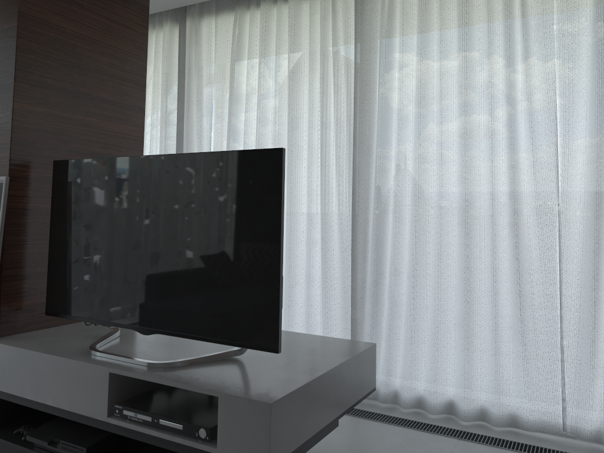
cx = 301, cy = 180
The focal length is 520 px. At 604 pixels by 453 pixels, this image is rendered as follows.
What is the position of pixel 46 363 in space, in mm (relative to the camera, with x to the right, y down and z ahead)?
(-986, 710, 2014)

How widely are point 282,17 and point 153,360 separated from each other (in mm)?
2386

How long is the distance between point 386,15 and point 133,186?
5.88 feet

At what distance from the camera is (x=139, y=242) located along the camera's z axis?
2.11 meters

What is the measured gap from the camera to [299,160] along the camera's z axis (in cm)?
335

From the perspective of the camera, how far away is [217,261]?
6.27ft

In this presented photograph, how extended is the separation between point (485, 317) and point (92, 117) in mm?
2300

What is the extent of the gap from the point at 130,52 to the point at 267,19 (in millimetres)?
992

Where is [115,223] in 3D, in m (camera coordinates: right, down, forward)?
(-0.78, 0.18, 2.18)

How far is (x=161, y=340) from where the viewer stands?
227 cm

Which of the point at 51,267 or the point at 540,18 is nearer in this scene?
the point at 51,267

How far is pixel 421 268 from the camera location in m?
2.87

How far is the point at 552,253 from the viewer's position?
2573 mm

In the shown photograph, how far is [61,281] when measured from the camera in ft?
7.60

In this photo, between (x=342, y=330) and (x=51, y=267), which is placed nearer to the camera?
(x=51, y=267)

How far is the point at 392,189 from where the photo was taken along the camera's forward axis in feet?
9.95

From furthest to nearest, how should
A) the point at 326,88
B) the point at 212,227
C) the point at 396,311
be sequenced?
the point at 326,88 > the point at 396,311 > the point at 212,227

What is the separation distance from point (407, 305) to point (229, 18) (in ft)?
7.54

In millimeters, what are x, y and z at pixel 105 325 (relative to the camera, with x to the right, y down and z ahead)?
(-883, 652, 2339)

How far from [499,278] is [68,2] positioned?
2.59 meters

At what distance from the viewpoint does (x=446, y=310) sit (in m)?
2.81

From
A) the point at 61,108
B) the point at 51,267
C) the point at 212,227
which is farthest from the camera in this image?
the point at 61,108

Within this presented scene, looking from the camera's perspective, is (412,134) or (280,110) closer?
(412,134)
